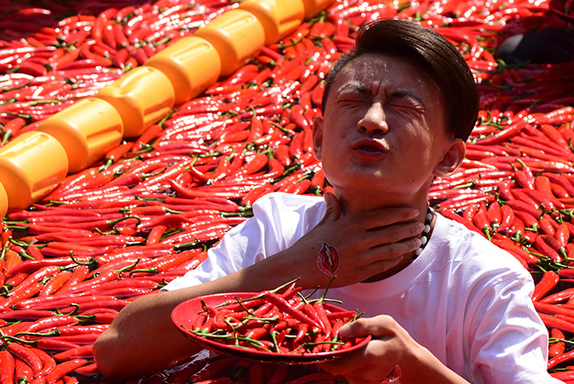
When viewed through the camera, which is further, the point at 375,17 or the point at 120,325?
the point at 375,17

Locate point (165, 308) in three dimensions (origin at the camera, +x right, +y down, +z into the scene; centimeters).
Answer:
(-32, 30, 286)

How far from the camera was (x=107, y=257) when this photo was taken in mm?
4063

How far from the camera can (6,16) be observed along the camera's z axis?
246 inches

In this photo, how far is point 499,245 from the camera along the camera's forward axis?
4.12 meters

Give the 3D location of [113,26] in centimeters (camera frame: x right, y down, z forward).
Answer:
(-97, -93, 616)

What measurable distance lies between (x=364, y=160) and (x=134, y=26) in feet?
12.2

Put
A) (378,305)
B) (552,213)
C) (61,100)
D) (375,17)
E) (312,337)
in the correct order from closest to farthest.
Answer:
(312,337), (378,305), (552,213), (61,100), (375,17)

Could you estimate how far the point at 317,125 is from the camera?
2969mm

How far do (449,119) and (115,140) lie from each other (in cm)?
244

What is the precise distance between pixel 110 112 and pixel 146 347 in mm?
2252

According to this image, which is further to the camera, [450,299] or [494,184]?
[494,184]

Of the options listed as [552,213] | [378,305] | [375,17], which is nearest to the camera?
[378,305]

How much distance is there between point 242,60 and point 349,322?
3.59 m

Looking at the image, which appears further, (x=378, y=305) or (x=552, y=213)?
(x=552, y=213)

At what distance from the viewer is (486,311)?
2845mm

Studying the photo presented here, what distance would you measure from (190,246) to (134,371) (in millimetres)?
1088

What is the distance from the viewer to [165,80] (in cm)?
541

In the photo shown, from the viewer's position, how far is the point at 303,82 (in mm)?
5709

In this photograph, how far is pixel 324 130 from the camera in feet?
9.42

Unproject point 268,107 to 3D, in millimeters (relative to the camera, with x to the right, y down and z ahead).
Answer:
(-91, -421, 5434)

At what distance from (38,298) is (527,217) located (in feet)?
6.29

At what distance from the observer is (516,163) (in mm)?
4772
